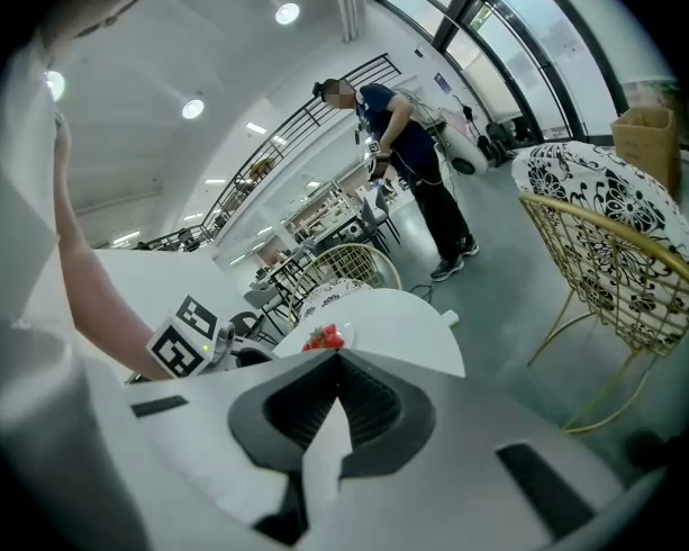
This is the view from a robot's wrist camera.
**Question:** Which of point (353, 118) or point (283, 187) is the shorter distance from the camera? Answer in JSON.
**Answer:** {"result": "point (353, 118)"}

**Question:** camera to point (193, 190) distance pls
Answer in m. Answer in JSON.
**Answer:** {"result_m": 4.02}

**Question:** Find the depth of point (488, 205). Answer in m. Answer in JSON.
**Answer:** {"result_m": 1.65}

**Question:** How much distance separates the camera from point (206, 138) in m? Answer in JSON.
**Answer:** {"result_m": 2.97}

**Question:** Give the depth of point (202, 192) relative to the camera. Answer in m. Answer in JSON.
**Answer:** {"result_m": 4.28}

